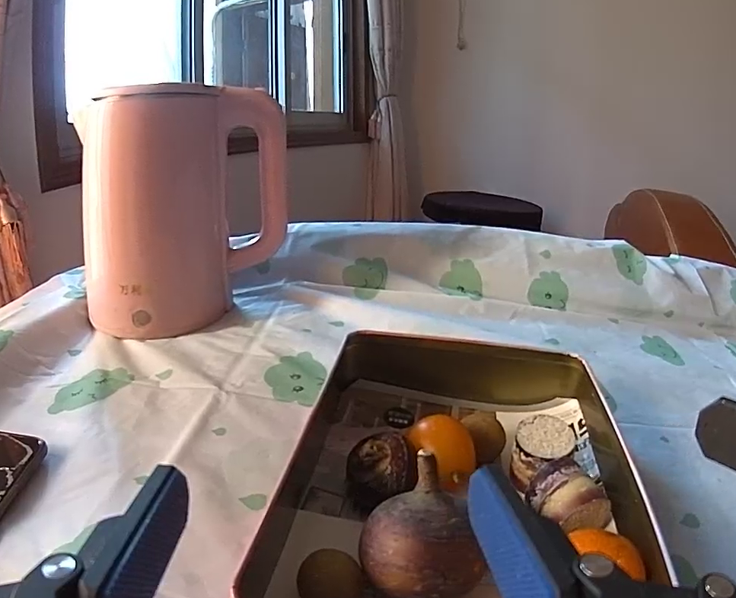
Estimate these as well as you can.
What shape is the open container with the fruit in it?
Rectangular

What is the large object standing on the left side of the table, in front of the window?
A pink electric kettle

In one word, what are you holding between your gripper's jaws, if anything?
Nothing

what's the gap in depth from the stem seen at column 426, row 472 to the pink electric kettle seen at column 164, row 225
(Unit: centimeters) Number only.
18.7

